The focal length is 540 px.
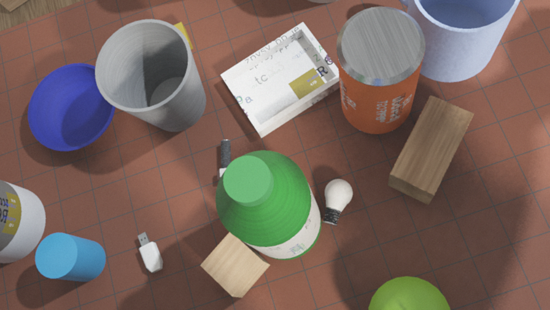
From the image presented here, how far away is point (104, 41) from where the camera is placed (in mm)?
585

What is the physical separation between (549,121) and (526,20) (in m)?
0.10

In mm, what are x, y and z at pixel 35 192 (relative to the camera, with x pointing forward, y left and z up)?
(548, 244, -38)

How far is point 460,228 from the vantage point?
1.557 ft

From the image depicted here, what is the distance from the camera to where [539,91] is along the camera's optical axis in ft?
1.63

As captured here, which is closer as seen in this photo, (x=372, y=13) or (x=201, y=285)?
(x=372, y=13)

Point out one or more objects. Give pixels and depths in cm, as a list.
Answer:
- block (429, 149): 45.5 cm
- plug (150, 253): 50.1 cm
- tray (282, 79): 53.7 cm
- bottle (269, 205): 35.2 cm

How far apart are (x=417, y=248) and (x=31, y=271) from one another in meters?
0.37

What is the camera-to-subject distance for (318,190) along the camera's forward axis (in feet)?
1.65

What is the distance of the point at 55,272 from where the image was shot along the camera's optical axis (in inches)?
18.24

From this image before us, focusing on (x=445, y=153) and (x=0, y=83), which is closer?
(x=445, y=153)

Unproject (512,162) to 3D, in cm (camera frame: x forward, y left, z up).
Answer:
(48.3, -21.3, -0.6)

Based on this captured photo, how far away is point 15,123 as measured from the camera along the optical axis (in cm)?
57.4

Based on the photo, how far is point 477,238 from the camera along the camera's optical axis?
1.542 ft

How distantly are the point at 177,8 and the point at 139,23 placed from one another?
0.12 metres

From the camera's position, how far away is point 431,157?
1.485 feet

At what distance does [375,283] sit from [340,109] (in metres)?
0.17

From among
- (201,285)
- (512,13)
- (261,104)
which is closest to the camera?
(512,13)
